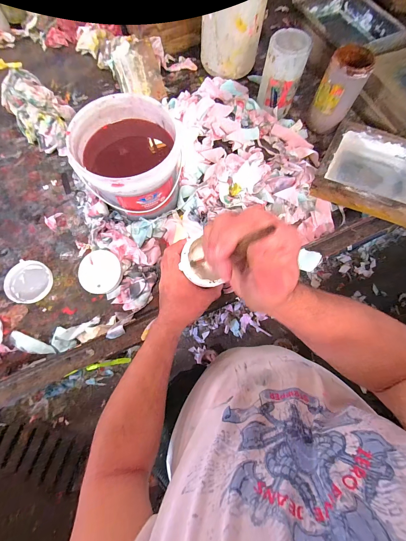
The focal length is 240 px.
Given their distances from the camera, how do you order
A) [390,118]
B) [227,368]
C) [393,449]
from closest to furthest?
[393,449] < [227,368] < [390,118]

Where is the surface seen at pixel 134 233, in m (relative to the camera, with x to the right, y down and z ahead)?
(-0.157, -0.084, 0.554)

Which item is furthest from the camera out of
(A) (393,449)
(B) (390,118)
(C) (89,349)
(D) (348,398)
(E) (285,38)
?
(B) (390,118)

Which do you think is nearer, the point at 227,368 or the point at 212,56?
the point at 227,368

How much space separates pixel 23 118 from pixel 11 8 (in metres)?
0.452

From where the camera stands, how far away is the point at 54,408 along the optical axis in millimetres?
1232

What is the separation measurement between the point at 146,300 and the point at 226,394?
255 millimetres

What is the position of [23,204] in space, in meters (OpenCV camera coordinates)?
(-0.437, -0.160, 0.595)

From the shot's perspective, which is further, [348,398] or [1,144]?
[1,144]

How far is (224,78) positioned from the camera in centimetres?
71.9

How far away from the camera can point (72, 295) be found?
0.534 m

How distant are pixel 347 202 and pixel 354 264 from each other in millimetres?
1124

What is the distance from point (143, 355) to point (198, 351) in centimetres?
103.5

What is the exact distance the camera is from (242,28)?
0.608m

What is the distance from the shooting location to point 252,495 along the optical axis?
0.218 m

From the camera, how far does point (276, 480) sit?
0.226 m

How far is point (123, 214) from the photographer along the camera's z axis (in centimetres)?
54.2

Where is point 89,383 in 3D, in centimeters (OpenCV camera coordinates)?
(-61.0, 61.0, 131.0)

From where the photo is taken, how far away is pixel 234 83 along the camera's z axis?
2.289 ft

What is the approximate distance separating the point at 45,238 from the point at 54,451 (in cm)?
123.7

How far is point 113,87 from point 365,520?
999 millimetres

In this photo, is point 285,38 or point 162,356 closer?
point 162,356

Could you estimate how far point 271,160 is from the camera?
2.027 feet
